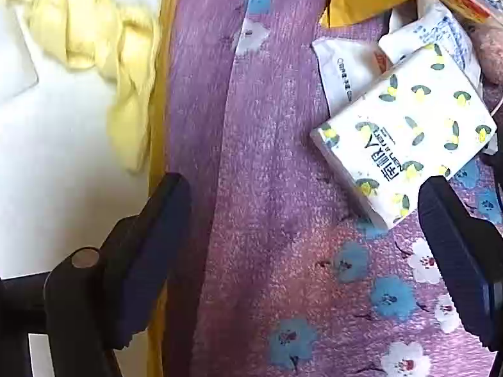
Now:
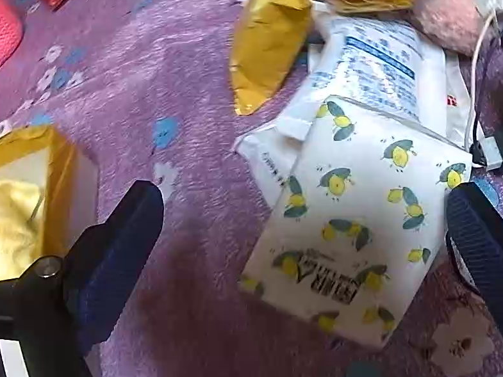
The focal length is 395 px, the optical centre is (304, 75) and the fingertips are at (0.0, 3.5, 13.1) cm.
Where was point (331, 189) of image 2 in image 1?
[416, 95]
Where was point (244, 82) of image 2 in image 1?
[340, 3]
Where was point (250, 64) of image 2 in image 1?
out of view
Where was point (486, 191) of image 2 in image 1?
[470, 171]
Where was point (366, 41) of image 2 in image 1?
[453, 27]
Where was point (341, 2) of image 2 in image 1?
out of view
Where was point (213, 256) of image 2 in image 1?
[272, 111]
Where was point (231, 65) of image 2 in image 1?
out of view
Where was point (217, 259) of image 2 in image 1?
[275, 115]
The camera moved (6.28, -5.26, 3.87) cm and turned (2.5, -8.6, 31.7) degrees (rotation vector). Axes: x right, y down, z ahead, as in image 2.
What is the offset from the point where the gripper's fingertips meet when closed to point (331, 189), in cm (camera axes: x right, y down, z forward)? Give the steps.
Match in image 1: (416, 95)
Lens distortion: small
Without the rotation = (416, 95) rotated by (-2.5, 8.6, -31.7) degrees = (478, 31)
Disparity in y = 31 - 189 = -158 px
Pixels from centre = 31 - 75 = -44 px
Depth = (focal length × move down - pixels from centre × move ahead) / disparity = (395 × (-5.26) - (-44) × 3.87) / (-158) = (-2077.7 - (-170.28)) / (-158) = -1907.42 / (-158) = 12.1 cm
Right of the camera = (x - centre x) × depth / focal length = (331 - 304) × 12.1 / 395 = 0.8 cm
Down from the camera = (y - centre y) × depth / focal length = (189 - 75) × 12.1 / 395 = 3.5 cm
Offset = (right, down, depth) - fingertips = (0.8, 3.5, 12.1) - (0.0, 3.5, 13.1) = (0.8, 0.0, -1.0) cm
Between the fingers? yes
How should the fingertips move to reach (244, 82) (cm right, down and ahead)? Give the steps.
Match in image 1: (340, 3)
Lens distortion: small
Without the rotation = (340, 3) rotated by (-2.5, 8.6, -31.7) degrees = (358, -6)
Disparity in x = 358 - 244 = 114 px
Pixels from centre = 358 - 304 = 54 px
Depth = (focal length × move right - pixels from centre × move ahead) / disparity = (395 × 6.28 - 54 × 3.87) / 114 = (2480.6 - 208.98) / 114 = 2271.62 / 114 = 19.9 cm
Right of the camera = (x - centre x) × depth / focal length = (244 - 304) × 19.9 / 395 = -3.0 cm
Down from the camera = (y - centre y) × depth / focal length = (82 - 75) × 19.9 / 395 = 0.4 cm
Offset = (right, down, depth) - fingertips = (-3.0, 0.4, 19.9) - (0.0, 3.5, 13.1) = (-3.0, -3.1, 6.8) cm
Between the fingers? no
